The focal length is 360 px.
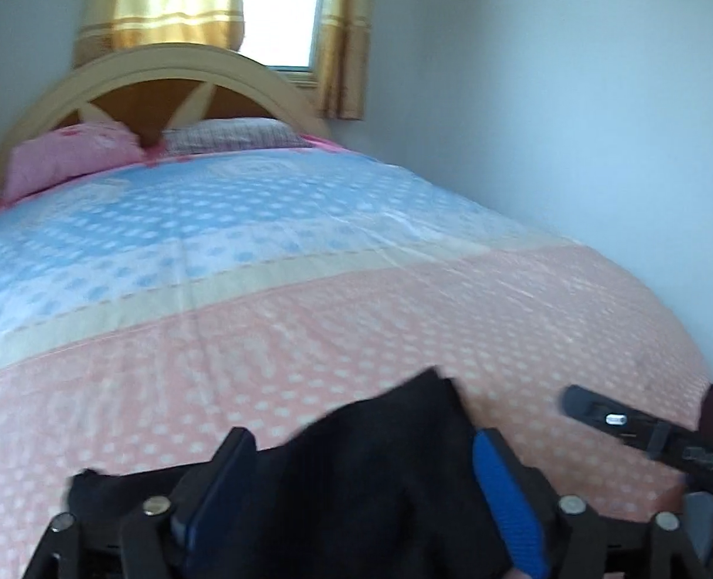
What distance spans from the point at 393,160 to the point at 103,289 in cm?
201.4

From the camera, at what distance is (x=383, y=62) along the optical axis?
180.0 cm

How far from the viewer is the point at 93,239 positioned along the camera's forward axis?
0.550 m

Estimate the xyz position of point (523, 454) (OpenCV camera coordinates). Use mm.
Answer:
(137, 131, 247)

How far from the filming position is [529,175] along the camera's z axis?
4.833 ft

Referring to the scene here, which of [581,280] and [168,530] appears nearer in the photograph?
[168,530]

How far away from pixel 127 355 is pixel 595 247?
5.048 feet

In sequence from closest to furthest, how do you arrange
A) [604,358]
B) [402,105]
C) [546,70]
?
[604,358] < [546,70] < [402,105]

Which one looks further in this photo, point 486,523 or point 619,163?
point 619,163

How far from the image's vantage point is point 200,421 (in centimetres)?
26.3

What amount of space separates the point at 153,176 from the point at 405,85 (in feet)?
5.346

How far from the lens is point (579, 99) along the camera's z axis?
113.9cm

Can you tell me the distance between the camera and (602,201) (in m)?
1.163

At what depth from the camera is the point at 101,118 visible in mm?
1210

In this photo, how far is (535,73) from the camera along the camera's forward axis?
1.293 metres

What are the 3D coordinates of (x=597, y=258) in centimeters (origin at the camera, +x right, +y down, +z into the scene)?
(56.7, -9.3, 71.2)

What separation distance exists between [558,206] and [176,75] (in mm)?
1822
